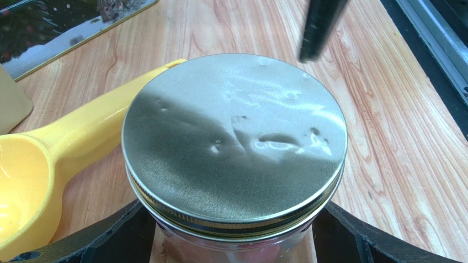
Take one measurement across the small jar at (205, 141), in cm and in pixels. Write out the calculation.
True size ≈ 7.8 cm
Edge pixels: (137, 95), (315, 216)
Apparent size = √((315 − 137)² + (216 − 95)²) = 215 px
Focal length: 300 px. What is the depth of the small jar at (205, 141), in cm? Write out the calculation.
Depth = focal length × true size ÷ apparent size = 300 × 7.8 ÷ 215 = 10.9 cm
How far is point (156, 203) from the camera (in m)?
0.09
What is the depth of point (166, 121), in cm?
10.5
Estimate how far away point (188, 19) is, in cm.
26.9
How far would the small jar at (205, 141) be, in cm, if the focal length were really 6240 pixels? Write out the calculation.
Depth = focal length × true size ÷ apparent size = 6240 × 7.8 ÷ 215 = 226.4 cm
